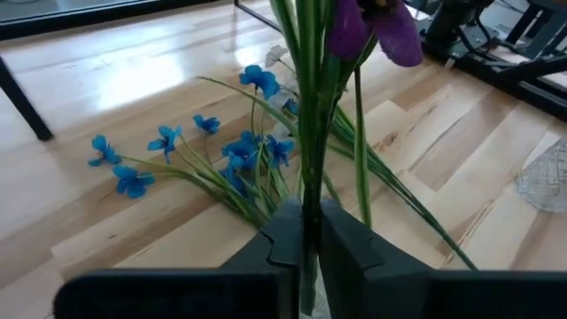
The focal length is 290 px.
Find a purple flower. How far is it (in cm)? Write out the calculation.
Location: (386, 20)
Opposite edges: (330, 33), (417, 33)
Span in pixels = 417 - 330 = 87 px
Physical span ≈ 2.6 cm
Depth = focal length * physical span / span in pixels = 290 * 2.6 / 87 = 8.7 cm
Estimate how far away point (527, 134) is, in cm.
40.8
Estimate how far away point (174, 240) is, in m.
0.240
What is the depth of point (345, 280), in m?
0.074
